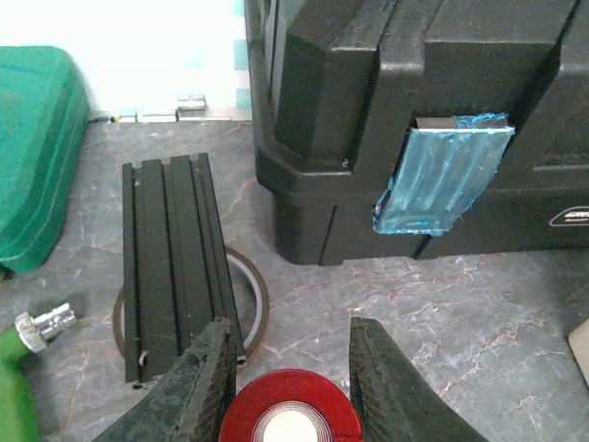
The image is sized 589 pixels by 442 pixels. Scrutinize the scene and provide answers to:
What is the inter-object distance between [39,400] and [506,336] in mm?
288

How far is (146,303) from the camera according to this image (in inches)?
8.54

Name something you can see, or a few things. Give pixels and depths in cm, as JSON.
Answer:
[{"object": "red spring", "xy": [291, 426], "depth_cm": 7.4}, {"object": "large spring", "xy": [293, 392], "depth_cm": 7.7}]

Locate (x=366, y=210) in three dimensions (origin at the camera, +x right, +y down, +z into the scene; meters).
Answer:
(0.039, -0.006, 0.210)

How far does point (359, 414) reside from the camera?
0.081 meters

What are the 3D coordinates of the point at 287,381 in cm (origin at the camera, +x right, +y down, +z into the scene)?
(-0.2, 3.3, 7.8)

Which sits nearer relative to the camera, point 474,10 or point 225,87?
point 474,10

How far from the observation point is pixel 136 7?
0.313 metres

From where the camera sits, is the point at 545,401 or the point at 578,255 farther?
the point at 578,255

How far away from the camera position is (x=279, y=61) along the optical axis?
0.529ft

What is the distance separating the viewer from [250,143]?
0.344 meters

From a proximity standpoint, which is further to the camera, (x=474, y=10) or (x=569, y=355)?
(x=569, y=355)

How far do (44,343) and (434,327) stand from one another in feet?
0.787

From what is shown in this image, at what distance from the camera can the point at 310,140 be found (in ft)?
0.537

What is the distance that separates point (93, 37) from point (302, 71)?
27.1 cm

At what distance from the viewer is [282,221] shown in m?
0.233

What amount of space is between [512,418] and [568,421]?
3.3 centimetres

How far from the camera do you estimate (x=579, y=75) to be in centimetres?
13.9
